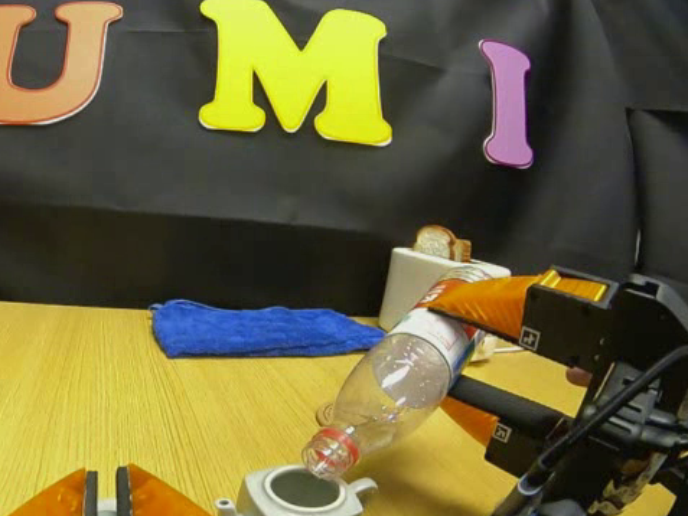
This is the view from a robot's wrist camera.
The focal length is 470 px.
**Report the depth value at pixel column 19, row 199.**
58.5 cm

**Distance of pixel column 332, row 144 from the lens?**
78.9 cm

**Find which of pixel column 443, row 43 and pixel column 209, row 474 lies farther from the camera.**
pixel column 443, row 43

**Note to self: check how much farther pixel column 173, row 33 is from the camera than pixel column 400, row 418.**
44.7 cm

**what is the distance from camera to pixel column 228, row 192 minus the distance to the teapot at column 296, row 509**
52.4 cm

